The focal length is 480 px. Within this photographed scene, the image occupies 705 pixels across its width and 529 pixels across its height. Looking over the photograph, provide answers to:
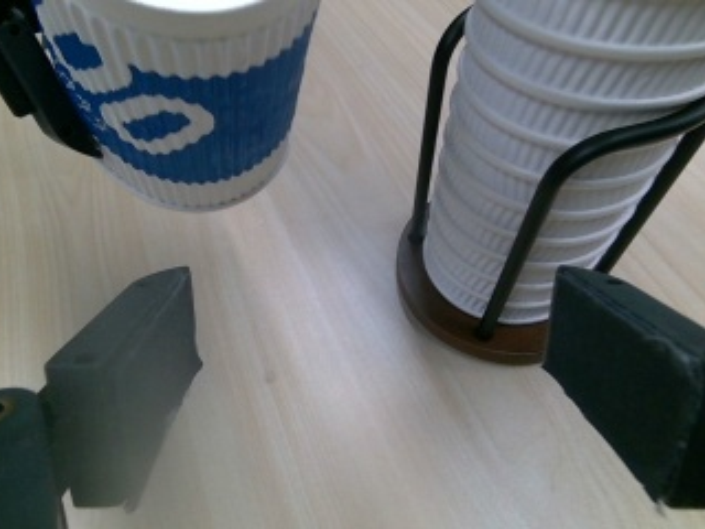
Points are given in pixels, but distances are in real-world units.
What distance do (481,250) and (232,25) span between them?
0.461 ft

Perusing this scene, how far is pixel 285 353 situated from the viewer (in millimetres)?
237

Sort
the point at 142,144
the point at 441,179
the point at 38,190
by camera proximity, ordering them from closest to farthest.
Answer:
1. the point at 142,144
2. the point at 441,179
3. the point at 38,190

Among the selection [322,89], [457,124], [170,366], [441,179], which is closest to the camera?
[170,366]

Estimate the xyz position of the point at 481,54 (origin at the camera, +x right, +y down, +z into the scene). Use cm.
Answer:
(4.0, -6.5, 15.0)

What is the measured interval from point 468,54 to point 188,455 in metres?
0.198

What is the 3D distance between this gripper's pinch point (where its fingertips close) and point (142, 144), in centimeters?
6.6

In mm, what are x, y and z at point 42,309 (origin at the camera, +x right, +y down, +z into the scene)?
(-170, 25, 254)

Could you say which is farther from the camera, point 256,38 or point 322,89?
point 322,89

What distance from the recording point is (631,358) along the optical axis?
7.8cm

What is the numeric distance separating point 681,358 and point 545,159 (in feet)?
0.322

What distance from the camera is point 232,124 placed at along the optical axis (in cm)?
11.1

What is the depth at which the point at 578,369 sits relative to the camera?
0.091 m

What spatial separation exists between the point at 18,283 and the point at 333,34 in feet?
1.012

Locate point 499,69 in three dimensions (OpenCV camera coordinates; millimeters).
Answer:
(44, -58, 145)

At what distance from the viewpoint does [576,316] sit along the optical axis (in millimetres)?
91

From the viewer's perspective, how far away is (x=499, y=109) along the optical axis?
154mm

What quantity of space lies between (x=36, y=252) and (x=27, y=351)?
0.068 meters

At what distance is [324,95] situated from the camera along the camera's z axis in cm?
35.9

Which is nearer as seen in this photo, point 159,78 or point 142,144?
point 159,78

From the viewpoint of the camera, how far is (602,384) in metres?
0.085

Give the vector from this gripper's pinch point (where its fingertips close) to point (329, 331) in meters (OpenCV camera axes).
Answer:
(-0.015, 0.028, 0.131)

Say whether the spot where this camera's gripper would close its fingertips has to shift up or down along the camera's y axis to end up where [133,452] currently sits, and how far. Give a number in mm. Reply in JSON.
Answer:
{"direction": "down", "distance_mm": 21}

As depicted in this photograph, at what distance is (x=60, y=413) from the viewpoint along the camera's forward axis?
0.064 m

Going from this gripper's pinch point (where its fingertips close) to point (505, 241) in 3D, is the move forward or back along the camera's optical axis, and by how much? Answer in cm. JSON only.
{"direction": "forward", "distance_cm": 7.6}

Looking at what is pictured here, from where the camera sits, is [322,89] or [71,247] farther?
[322,89]
